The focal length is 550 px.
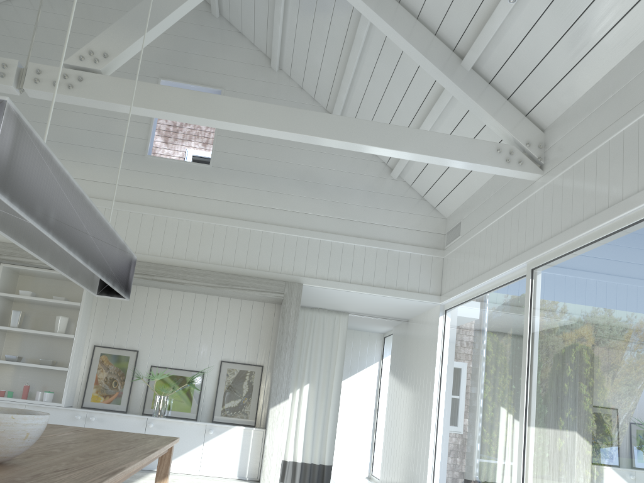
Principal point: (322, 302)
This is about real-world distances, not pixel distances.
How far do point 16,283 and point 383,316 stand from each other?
4.62 metres

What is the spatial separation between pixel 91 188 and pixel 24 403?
2432mm

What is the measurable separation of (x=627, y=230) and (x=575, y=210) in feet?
1.93

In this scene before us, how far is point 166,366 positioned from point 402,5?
4.40m

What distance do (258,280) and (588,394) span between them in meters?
3.72

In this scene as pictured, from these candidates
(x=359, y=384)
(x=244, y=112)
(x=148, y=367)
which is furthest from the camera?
(x=359, y=384)

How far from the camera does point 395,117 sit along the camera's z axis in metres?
5.85

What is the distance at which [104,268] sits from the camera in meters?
2.81

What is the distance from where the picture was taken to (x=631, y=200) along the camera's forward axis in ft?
10.7

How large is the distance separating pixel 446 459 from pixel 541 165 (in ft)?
10.3

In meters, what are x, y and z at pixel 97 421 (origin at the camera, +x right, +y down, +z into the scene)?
(-2.38, 1.27, 5.89)

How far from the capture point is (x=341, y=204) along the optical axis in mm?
6583

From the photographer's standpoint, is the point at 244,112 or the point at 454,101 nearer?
the point at 244,112

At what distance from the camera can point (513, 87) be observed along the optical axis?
4.37 m

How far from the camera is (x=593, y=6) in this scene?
11.2ft

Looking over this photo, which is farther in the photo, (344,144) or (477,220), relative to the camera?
(477,220)

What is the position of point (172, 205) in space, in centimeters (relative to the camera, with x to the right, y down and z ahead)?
(-170, -111, 632)

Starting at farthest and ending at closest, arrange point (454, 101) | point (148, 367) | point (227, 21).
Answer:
point (227, 21) → point (148, 367) → point (454, 101)

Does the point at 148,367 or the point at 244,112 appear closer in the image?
the point at 244,112

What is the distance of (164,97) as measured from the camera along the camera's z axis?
411cm

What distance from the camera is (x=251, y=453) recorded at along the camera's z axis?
6044 millimetres

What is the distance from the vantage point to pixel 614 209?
11.2ft

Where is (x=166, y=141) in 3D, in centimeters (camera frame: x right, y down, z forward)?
(-281, -291, 1001)
